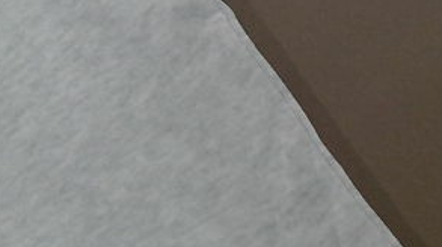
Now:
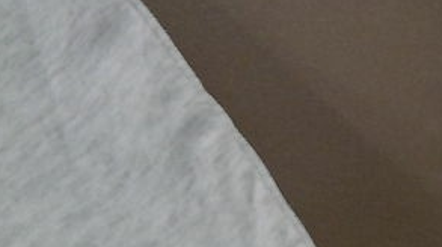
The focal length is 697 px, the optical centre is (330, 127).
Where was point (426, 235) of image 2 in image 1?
out of view
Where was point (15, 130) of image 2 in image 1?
out of view
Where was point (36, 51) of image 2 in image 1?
out of view
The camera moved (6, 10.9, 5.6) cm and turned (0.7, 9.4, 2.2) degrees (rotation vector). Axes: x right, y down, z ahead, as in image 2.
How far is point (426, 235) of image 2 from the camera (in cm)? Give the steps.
Same point in image 1: out of view, so can't triangulate
Estimated depth: about 19.2 cm
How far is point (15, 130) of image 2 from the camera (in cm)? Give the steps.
Same point in image 1: out of view, so can't triangulate
Estimated depth: about 20.5 cm
